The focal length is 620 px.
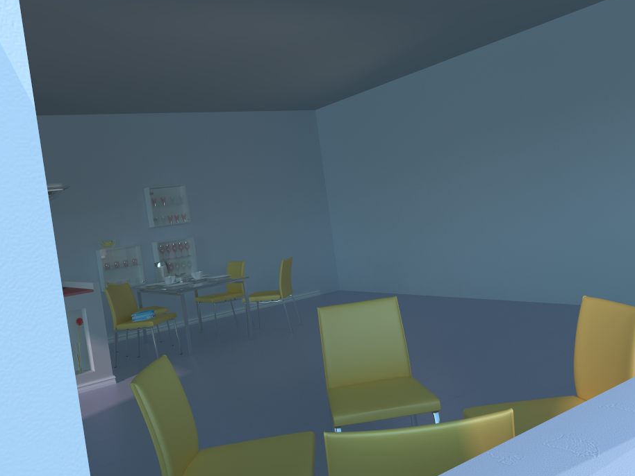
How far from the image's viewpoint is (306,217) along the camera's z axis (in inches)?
325

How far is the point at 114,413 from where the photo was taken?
3.93 metres

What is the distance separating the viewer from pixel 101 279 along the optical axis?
6.60 metres

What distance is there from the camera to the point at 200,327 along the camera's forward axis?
655 centimetres

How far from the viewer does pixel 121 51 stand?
4.59m

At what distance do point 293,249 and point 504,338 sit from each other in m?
4.00

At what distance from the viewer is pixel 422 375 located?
3863 millimetres

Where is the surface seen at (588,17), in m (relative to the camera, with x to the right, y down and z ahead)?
(2.26, -1.84, 5.16)

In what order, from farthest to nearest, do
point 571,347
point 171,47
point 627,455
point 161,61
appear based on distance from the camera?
point 161,61
point 171,47
point 571,347
point 627,455

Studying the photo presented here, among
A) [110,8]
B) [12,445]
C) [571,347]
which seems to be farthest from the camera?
[571,347]

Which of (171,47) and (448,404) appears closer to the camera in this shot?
(448,404)

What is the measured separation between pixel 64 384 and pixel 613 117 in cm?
535

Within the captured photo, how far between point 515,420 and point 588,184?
3.78 meters

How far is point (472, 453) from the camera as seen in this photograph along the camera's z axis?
111cm

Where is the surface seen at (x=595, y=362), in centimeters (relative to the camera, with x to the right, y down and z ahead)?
(88, 39, 196)

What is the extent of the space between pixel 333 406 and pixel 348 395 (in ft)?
0.42

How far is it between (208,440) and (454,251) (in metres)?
4.02

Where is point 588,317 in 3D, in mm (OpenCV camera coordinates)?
(882, 259, 2022)

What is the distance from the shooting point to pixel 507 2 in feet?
15.5

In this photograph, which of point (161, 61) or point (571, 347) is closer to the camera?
point (571, 347)

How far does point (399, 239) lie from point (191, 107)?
2.87 meters

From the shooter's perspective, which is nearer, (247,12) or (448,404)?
(448,404)

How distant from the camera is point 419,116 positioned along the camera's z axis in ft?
22.2
